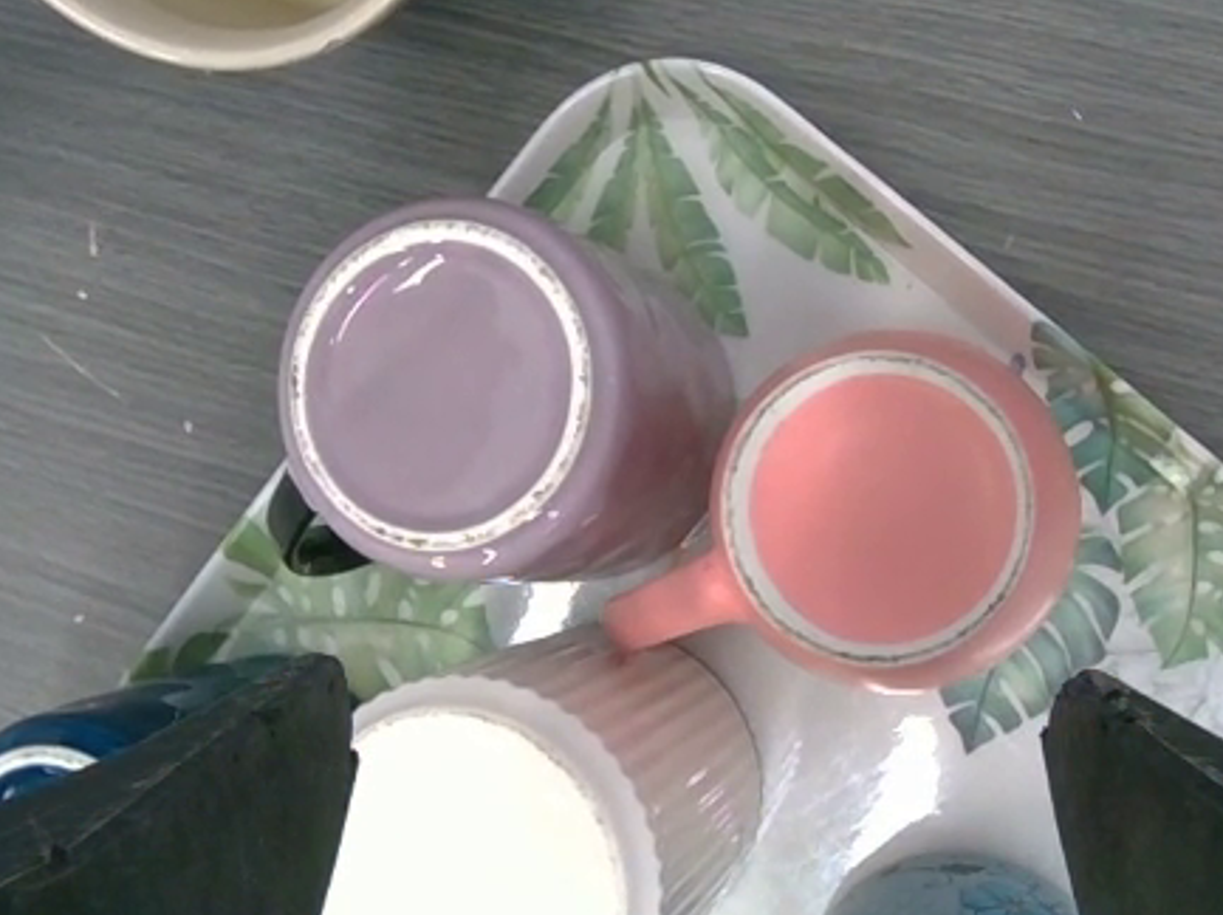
Is it untrue that the mug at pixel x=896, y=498 is not right of the handle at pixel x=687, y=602? -> yes
In a left-to-right scan of the image, is the mug met after or before the midpoint? -> after
